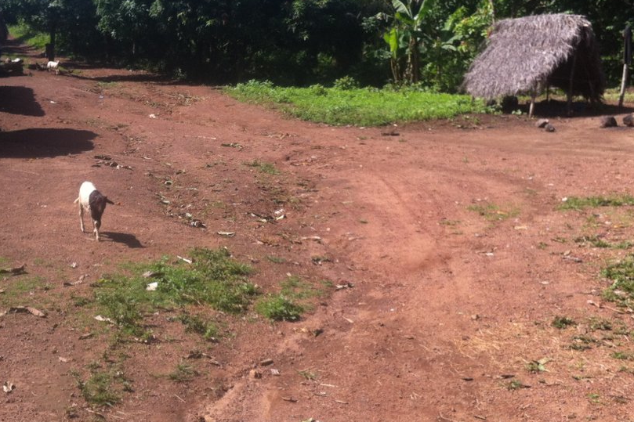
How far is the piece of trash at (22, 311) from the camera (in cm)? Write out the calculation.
Edge pixels: (3, 311), (46, 316)
True size ~ 32.2 cm
Apparent size = sqrt((46 - 3)**2 + (316 - 311)**2) = 43 px
Focal length ~ 750 px
Distance from the camera = focal length * true size / apparent size = 750 * 32.2 / 43 = 561.6 cm
